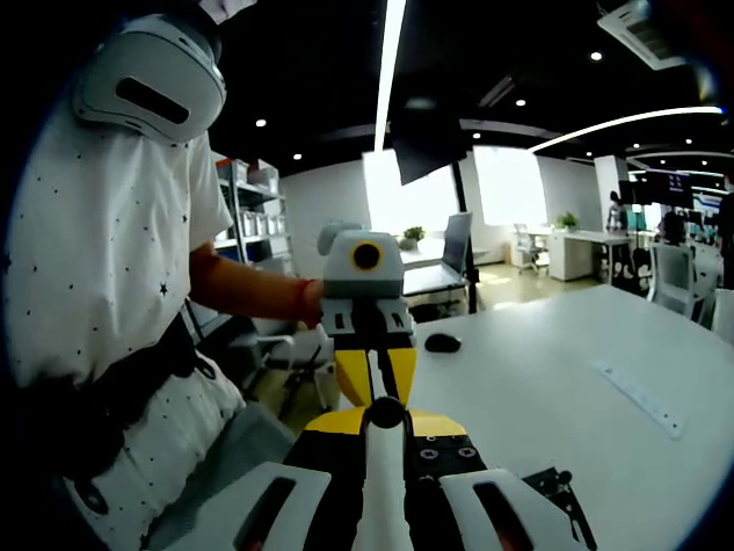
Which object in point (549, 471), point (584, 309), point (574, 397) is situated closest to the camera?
point (549, 471)

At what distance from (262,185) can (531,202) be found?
4.74 meters

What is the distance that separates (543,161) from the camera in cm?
385.9

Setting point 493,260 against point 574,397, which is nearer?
point 574,397

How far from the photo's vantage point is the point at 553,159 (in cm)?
381.3

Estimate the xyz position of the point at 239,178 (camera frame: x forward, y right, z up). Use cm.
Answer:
(187.6, -114.7, 88.6)

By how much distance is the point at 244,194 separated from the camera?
7.167 ft

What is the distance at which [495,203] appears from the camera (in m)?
4.09

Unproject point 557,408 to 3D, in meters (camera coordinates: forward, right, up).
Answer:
(0.293, 0.339, -0.234)

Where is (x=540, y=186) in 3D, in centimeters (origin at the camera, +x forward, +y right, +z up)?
(393.3, 355.2, 193.7)

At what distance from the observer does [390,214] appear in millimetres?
4116

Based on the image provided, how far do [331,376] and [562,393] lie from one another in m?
1.61

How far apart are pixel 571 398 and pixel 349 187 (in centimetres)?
422.5

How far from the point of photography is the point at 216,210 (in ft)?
1.04

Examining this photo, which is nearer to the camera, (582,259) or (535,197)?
(582,259)

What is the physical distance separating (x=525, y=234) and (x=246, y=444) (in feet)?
15.14

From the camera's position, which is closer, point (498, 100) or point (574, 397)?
point (574, 397)

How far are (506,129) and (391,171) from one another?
228.8cm

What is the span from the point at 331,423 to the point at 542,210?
5506 mm

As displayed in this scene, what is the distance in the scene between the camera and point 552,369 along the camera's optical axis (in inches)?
15.79

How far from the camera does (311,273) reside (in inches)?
163.24

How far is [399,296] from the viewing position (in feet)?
0.78

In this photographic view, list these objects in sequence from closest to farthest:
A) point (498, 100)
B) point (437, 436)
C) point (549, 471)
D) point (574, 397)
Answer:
point (437, 436) → point (549, 471) → point (574, 397) → point (498, 100)
